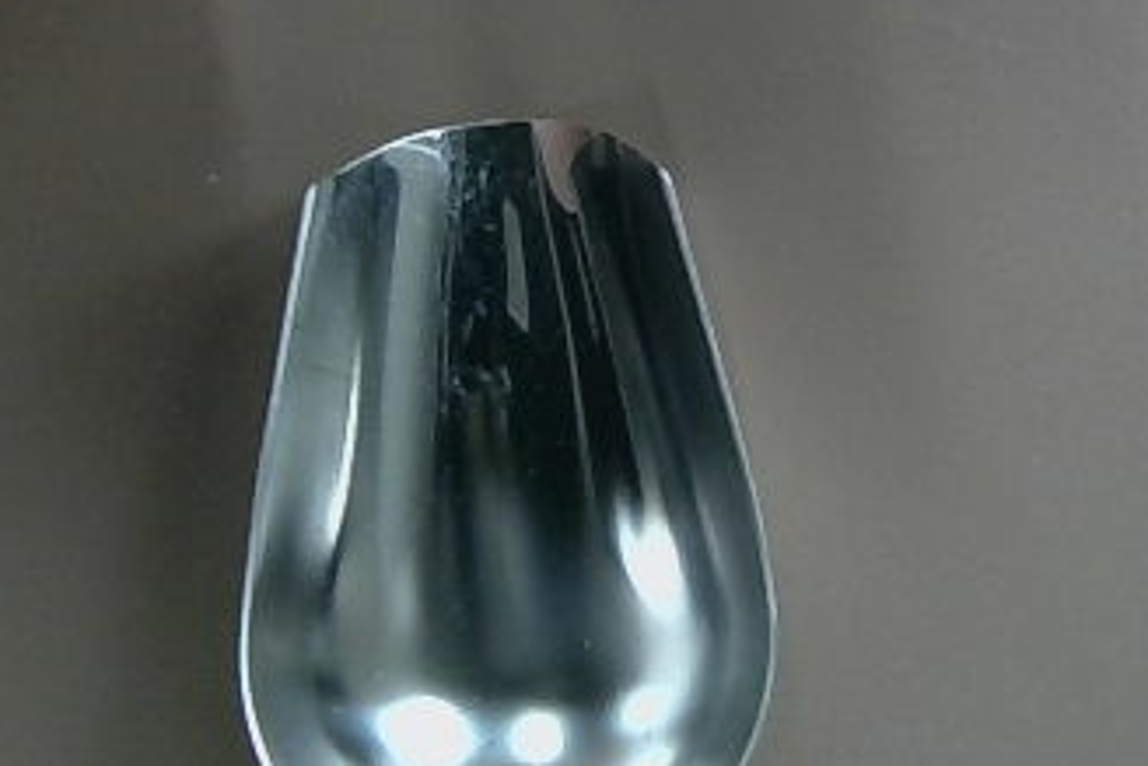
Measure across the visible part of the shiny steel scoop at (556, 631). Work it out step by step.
True size ≈ 9.9 cm
Edge pixels: (241, 612), (772, 645)
Size in the image = √((772 − 241)² + (645 − 612)²) = 532 px
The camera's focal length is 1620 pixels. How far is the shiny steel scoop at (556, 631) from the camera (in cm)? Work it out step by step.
Distance from the camera = focal length × true size / size in the image = 1620 × 9.9 / 532 = 30.1 cm
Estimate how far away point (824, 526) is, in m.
0.336
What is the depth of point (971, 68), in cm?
33.0
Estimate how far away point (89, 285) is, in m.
0.332
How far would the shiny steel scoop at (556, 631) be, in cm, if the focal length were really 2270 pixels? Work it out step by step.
Distance from the camera = focal length × true size / size in the image = 2270 × 9.9 / 532 = 42.2 cm
